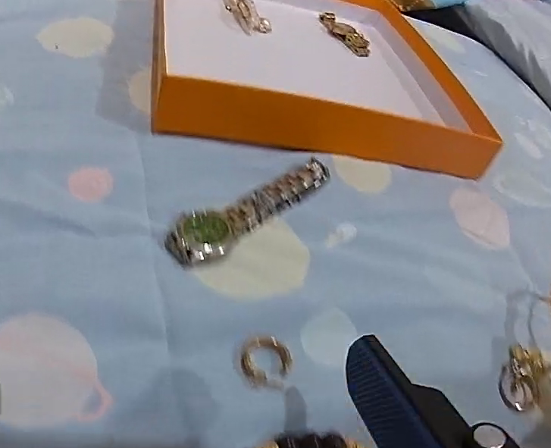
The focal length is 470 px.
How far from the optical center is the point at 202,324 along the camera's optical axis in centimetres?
16.1

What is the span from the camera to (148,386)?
0.140 metres

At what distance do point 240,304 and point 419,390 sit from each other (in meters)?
0.090

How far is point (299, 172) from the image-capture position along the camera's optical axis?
0.729 feet

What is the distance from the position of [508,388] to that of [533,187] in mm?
175

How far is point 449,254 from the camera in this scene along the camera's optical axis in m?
0.227

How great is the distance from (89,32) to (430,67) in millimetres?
247

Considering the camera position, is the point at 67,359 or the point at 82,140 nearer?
the point at 67,359

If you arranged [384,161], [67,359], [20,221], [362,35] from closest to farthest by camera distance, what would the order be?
[67,359] < [20,221] < [384,161] < [362,35]

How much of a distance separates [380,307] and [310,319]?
3.4 centimetres

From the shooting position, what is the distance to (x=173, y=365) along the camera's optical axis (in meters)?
0.148

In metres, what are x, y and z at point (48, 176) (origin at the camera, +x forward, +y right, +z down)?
(0.180, -0.095, -0.020)

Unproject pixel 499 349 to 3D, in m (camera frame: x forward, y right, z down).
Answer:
(0.198, 0.109, 0.058)

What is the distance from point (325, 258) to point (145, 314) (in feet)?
0.265

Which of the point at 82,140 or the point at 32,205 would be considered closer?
the point at 32,205

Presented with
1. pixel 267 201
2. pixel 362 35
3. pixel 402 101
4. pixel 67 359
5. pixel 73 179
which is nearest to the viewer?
pixel 67 359

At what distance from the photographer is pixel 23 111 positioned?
20.0 centimetres

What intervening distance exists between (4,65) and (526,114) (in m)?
0.433

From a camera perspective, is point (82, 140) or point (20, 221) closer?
point (20, 221)

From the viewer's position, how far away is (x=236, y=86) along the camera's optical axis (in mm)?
205

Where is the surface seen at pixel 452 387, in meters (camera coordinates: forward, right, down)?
(0.176, 0.076, 0.066)

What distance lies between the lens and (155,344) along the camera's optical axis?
5.93 inches

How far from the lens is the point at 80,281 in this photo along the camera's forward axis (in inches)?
6.13
